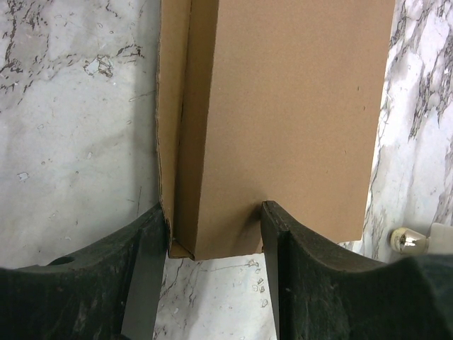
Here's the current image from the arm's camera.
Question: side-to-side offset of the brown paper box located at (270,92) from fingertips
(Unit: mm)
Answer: The side-to-side move that centers the gripper on the brown paper box is 29mm to the right.

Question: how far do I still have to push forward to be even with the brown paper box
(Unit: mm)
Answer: The brown paper box lies ahead of the gripper tips, along the gripper axis, by 41mm.

